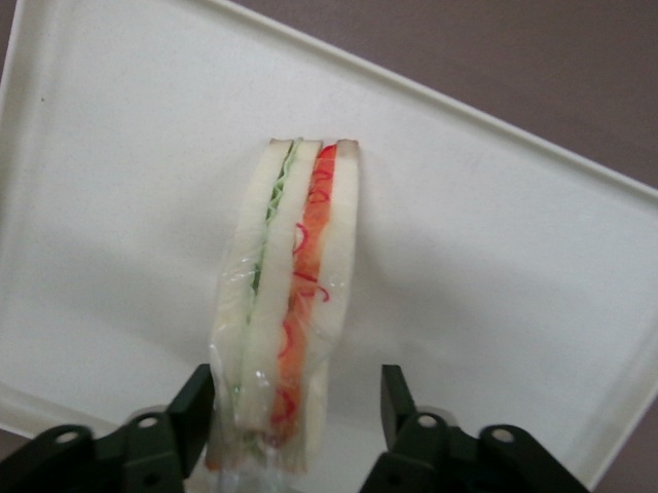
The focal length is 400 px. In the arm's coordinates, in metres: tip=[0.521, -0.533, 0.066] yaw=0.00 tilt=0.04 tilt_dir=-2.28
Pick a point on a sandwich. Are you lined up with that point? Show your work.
Sandwich: at (291, 297)
Spot straight below the gripper: (302, 379)
Offset right in the image ≈ -0.002 m
Offset up in the image ≈ 0.037 m
Image right, in the arm's axes = (cos(yaw), sin(yaw)) = (cos(0.00), sin(0.00)) = (1.000, 0.000)
Image up, in the arm's axes = (-sin(yaw), cos(yaw)) = (0.000, 1.000)
Move = offset right × image right + offset up × image up = -0.002 × (1.000, 0.000) + 0.037 × (0.000, 1.000) = (-0.002, 0.037) m
Target = tip + move = (0.521, -0.533) + (-0.002, 0.037) = (0.519, -0.496) m
Length of the move = √((-0.002)² + 0.037²) = 0.037 m
Lined up (within 0.02 m)? 0.037 ≥ 0.02, so no
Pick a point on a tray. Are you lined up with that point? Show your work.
Tray: at (495, 267)
Spot straight below the gripper: (302, 379)
Offset right in the image ≈ 0.100 m
Offset up in the image ≈ 0.031 m
Image right, in the arm's axes = (cos(yaw), sin(yaw)) = (cos(0.00), sin(0.00)) = (1.000, 0.000)
Image up, in the arm's axes = (-sin(yaw), cos(yaw)) = (0.000, 1.000)
Move = offset right × image right + offset up × image up = 0.100 × (1.000, 0.000) + 0.031 × (0.000, 1.000) = (0.100, 0.031) m
Target = tip + move = (0.521, -0.533) + (0.100, 0.031) = (0.621, -0.502) m
Length of the move = √(0.100² + 0.031²) = 0.105 m
Lined up (within 0.02 m)? 0.105 ≥ 0.02, so no
